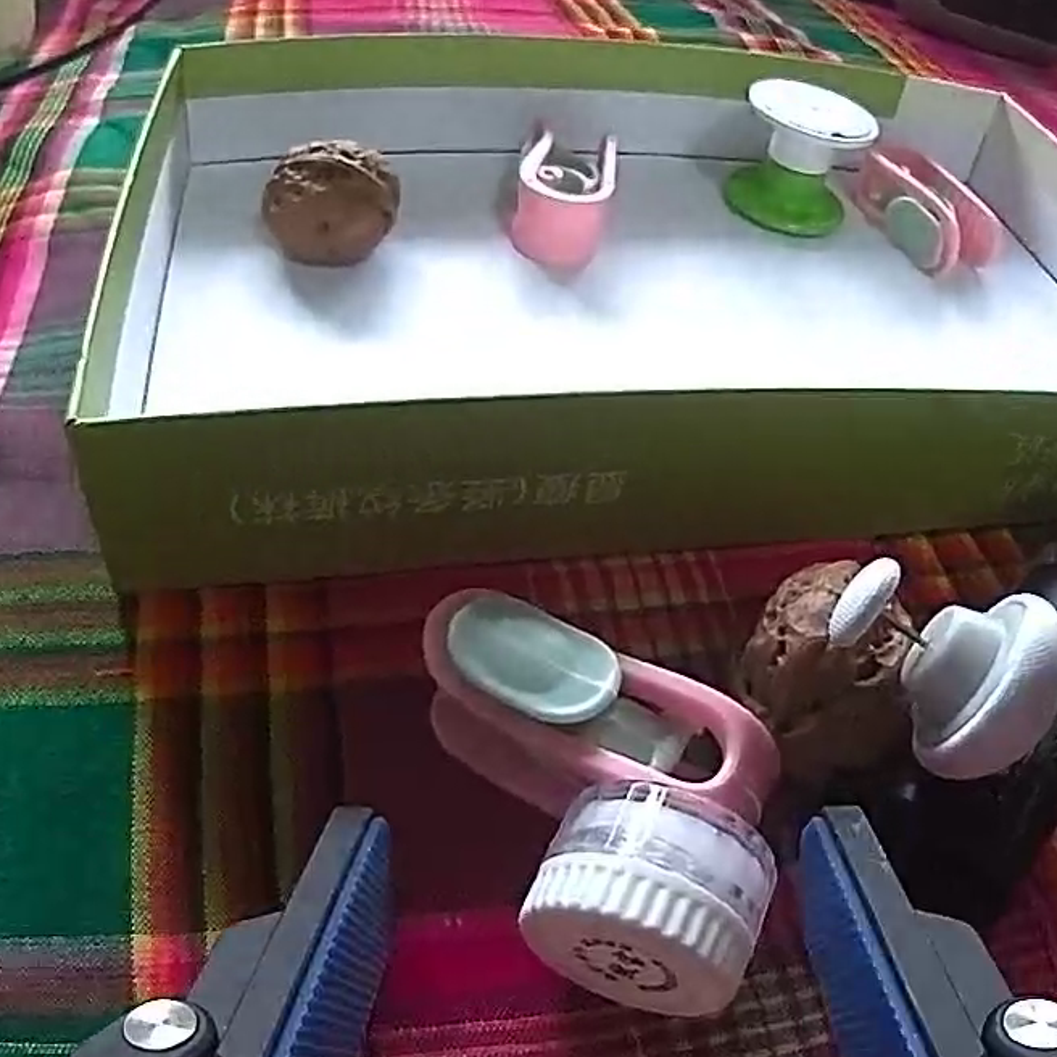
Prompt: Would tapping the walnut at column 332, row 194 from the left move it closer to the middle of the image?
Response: Yes

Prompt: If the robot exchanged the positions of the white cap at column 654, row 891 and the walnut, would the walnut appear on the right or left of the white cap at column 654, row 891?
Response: Right

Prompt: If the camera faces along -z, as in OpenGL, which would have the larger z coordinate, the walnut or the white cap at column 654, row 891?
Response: The white cap

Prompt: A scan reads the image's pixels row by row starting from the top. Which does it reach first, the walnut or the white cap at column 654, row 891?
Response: The walnut

